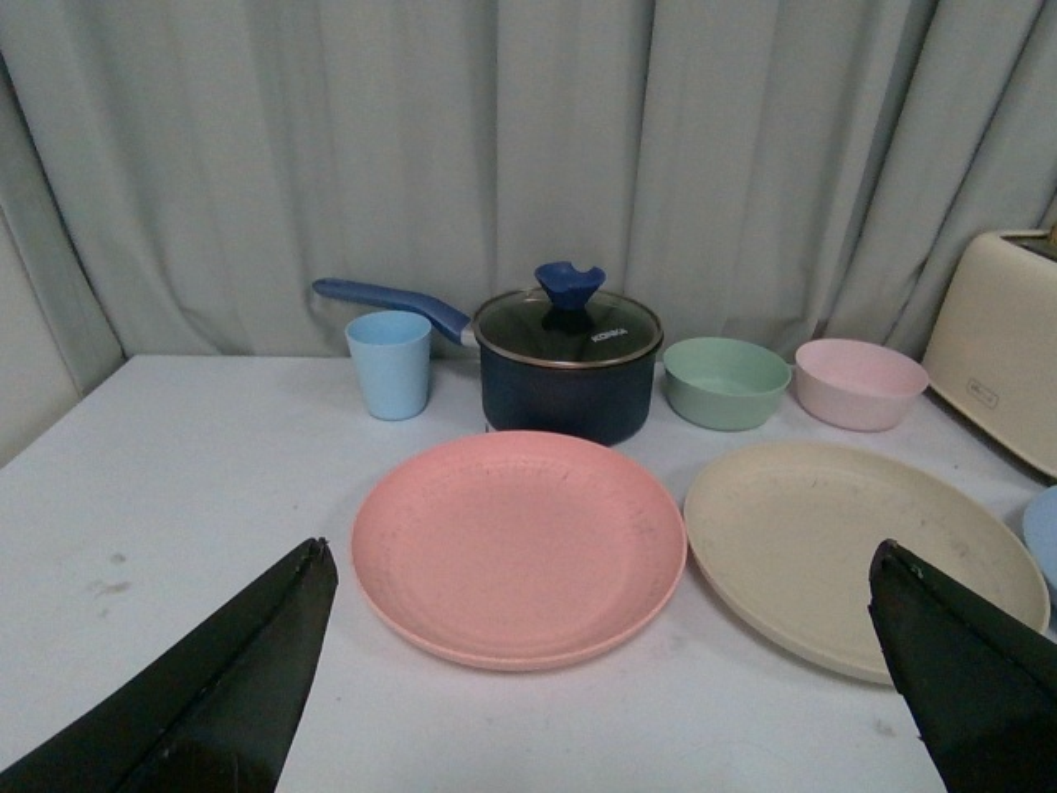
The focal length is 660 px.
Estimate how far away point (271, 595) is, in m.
0.08
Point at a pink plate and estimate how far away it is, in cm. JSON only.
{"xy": [517, 546], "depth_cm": 46.9}
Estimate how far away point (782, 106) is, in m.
0.57
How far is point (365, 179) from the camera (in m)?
0.58
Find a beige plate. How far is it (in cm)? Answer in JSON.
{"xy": [844, 546], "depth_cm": 47.0}
